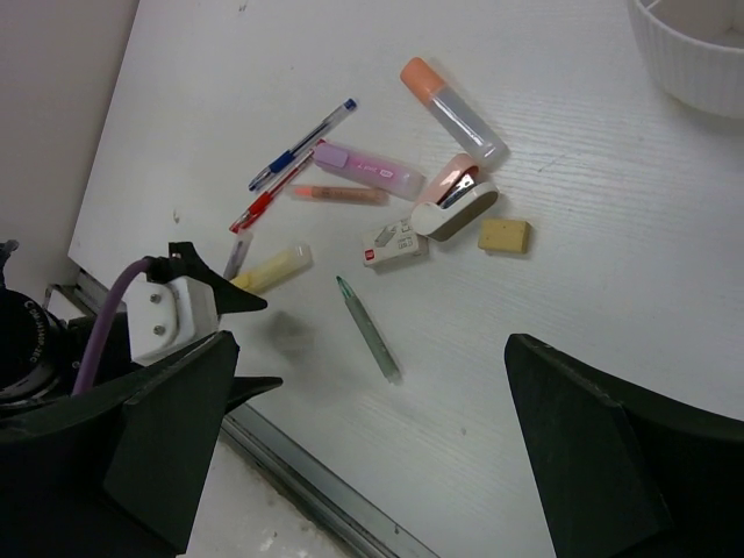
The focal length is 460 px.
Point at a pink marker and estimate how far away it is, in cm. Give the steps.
Position in the image: (373, 171)
Endpoints: (363, 184), (373, 155)
Size in the image = √((373 − 363)² + (184 − 155)²) = 31 px
Actual size ≈ 2.6 cm
Depth = focal length × actual size ÷ size in the image = 460 × 2.6 ÷ 31 = 38.6 cm
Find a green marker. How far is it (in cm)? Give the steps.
Position in the image: (370, 334)
Endpoints: (339, 277), (397, 383)
Size in the image = √((397 − 339)² + (383 − 277)²) = 121 px
Actual size ≈ 10.6 cm
Depth = focal length × actual size ÷ size in the image = 460 × 10.6 ÷ 121 = 40.3 cm
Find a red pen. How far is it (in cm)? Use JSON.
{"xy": [254, 212], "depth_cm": 48.7}
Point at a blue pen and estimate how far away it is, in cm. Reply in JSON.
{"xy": [350, 105], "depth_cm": 42.9}
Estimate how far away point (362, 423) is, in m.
0.383
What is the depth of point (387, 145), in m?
0.403
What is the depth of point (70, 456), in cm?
7.1
